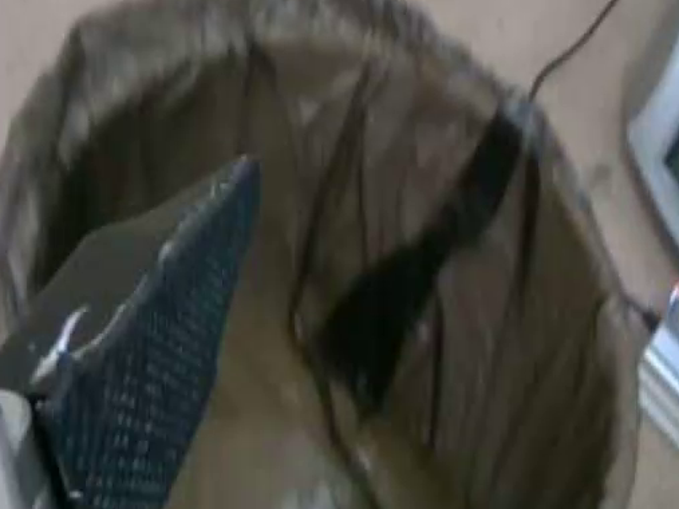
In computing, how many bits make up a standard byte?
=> Eight
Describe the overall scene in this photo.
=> The blurry view looks down into a round container lined with a wrinkled, brownish, see-through bag. A dark, textured gripper finger reaches in from the left, and a black object that widens toward its lower end is on the right side of the container. The surface around it is pinkish-beige, with parts of pale objects at the right edge.
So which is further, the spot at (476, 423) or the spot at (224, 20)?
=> the spot at (476, 423)
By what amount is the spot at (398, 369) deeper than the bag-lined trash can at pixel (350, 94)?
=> around 2.9 in
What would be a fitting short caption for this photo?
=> Looking down into a lined bin
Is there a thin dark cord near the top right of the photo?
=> Yes, there is.
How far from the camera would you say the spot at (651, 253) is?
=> around 29.4 in
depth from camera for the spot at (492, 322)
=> around 14.7 in
